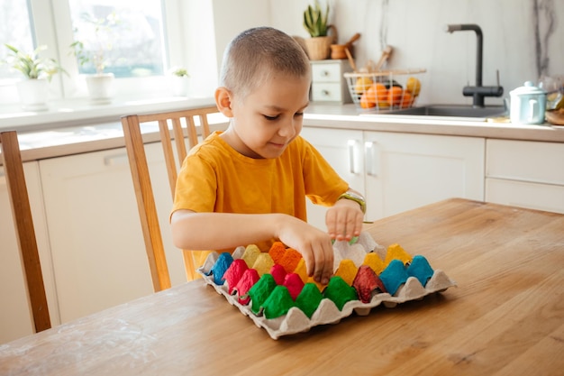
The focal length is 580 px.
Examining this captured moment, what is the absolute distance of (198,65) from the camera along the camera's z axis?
10.2ft

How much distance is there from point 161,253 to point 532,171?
1229 millimetres

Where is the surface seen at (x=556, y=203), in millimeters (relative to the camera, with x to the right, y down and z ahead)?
(842, 47, 1785)

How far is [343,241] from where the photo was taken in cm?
88

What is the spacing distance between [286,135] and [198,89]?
2.19m

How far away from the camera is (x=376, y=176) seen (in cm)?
227

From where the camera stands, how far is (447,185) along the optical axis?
2.05m

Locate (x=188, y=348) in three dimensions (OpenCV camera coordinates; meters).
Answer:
(-0.10, 0.18, 0.64)

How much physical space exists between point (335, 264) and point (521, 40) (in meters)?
1.89

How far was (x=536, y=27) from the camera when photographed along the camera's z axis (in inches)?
89.5

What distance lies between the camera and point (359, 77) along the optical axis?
2.60 m

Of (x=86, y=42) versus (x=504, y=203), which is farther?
(x=86, y=42)

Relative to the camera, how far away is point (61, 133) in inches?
87.5

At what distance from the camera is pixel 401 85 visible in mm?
2703

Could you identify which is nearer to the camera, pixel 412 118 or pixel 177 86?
pixel 412 118

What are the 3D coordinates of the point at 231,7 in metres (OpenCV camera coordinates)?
(-0.26, -0.92, 2.98)

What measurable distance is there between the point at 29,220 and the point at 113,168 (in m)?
1.01

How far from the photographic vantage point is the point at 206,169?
3.61ft

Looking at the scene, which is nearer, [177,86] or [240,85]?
[240,85]

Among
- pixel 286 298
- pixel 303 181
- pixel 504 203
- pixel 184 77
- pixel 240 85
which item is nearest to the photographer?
pixel 286 298

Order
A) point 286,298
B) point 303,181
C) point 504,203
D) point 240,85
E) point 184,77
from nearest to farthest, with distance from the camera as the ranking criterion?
point 286,298
point 240,85
point 303,181
point 504,203
point 184,77

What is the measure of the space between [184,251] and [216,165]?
8.3 inches

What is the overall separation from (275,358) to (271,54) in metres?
0.58
